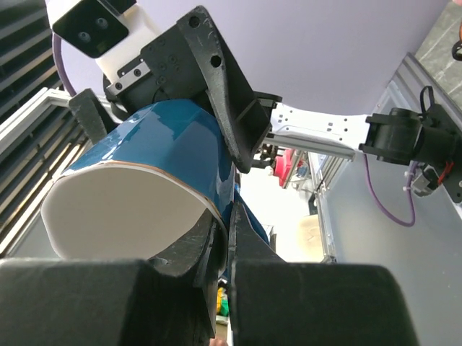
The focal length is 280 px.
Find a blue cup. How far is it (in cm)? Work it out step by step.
Location: (140, 189)
Opposite edges: (43, 216), (228, 155)
Span in the image = √((228 − 43)² + (216 − 155)²) = 195 px
Actual span ≈ 9.3 cm
Distance from the camera = focal length × actual span ÷ span in the image = 280 × 9.3 ÷ 195 = 13.4 cm
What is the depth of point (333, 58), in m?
0.68
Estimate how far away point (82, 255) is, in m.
0.14
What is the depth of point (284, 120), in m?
0.56
